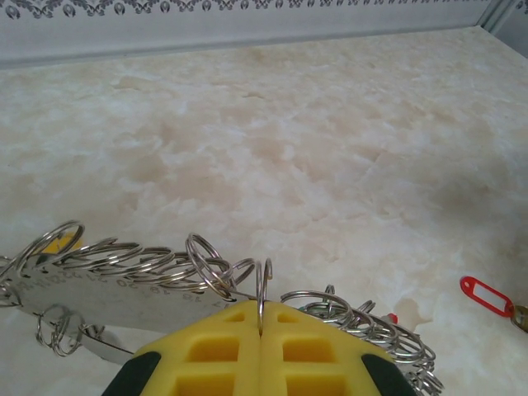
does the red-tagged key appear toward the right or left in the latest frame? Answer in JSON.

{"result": "right"}

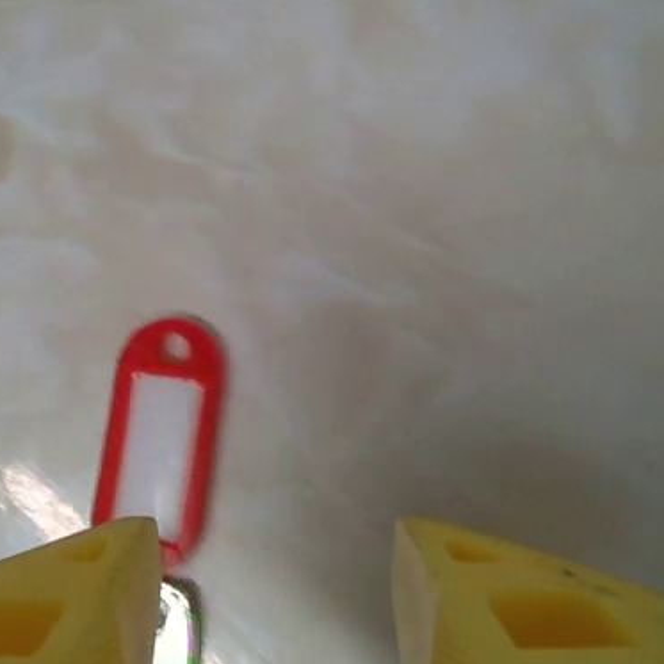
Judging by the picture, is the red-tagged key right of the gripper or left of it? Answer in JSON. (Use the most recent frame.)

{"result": "left"}

